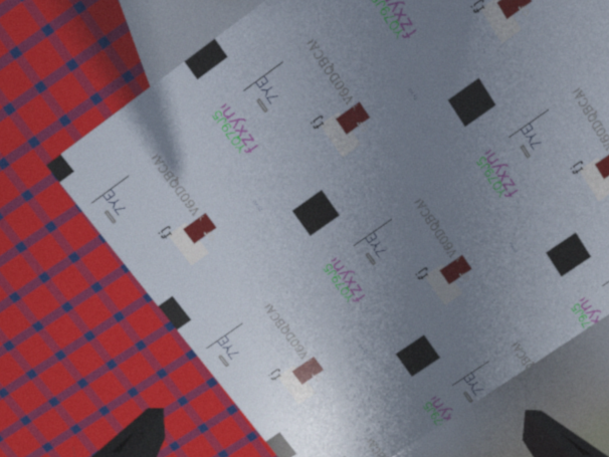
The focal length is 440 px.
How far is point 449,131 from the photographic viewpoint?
7.85 inches

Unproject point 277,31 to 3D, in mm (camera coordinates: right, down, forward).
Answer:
(-12, -85, 192)

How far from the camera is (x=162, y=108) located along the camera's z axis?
0.196 meters

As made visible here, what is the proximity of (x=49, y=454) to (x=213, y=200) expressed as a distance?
15.0cm

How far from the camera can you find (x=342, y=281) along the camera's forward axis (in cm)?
20.9

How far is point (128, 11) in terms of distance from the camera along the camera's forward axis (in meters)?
0.190

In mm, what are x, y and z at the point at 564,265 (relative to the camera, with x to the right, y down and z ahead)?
(123, 18, 210)

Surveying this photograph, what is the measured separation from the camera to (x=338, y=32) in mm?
192

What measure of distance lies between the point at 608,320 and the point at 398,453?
121mm

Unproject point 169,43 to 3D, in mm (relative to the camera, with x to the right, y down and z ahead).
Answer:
(-59, -80, 192)

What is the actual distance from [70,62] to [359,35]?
12.6 centimetres

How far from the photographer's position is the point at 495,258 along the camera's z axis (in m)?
0.209

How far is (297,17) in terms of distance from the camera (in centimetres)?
19.1

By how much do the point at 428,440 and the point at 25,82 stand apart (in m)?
0.251

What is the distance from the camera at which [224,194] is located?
202 millimetres

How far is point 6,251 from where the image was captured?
0.670 ft

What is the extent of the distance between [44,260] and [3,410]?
0.078 m
